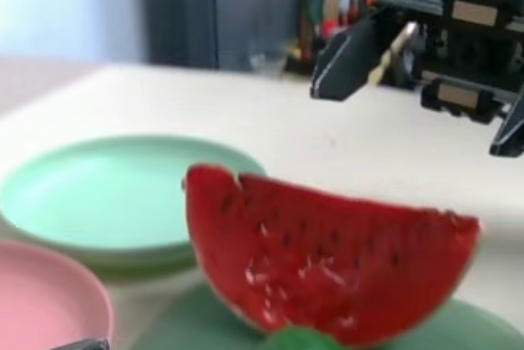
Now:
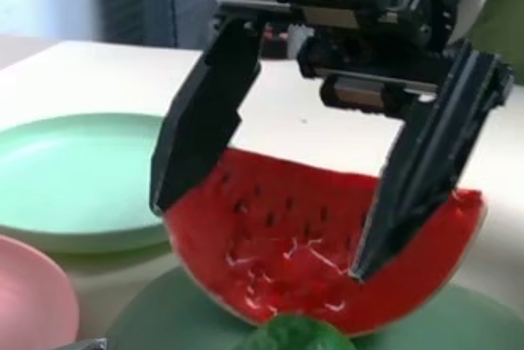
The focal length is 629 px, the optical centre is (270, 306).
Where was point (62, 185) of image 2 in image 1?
[103, 203]
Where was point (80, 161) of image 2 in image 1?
[120, 181]
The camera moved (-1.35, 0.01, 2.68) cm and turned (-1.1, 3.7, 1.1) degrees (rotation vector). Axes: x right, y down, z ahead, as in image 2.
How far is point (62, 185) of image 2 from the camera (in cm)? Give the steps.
Match in image 1: (103, 203)
Lens distortion: small
Without the rotation = (103, 203) rotated by (1.1, -3.7, -1.1) degrees = (56, 192)
Parallax in y = 192 - 185 = 7 px, too small to triangulate
Depth by eye ~ 43.8 cm
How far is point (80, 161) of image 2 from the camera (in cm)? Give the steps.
Match in image 1: (120, 181)
Lens distortion: small
Without the rotation = (120, 181) rotated by (1.1, -3.7, -1.1) degrees = (73, 169)
Parallax in y = 169 - 161 = 8 px, too small to triangulate
Depth by eye ~ 47.2 cm
